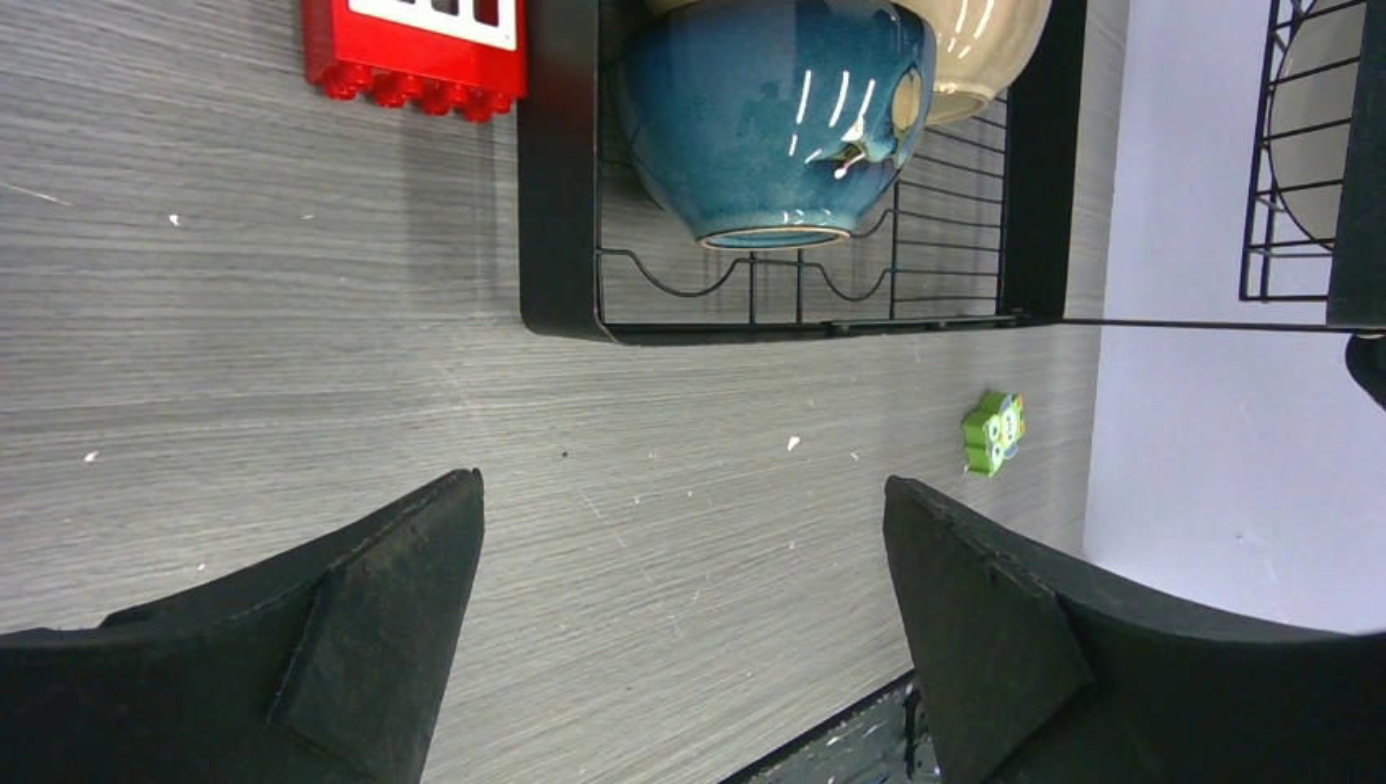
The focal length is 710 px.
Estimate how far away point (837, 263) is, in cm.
41.6
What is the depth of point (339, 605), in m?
0.087
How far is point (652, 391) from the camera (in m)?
0.341
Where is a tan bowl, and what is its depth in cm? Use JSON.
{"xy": [989, 44], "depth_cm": 31.7}
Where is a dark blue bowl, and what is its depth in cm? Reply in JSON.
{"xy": [772, 89], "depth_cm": 22.1}
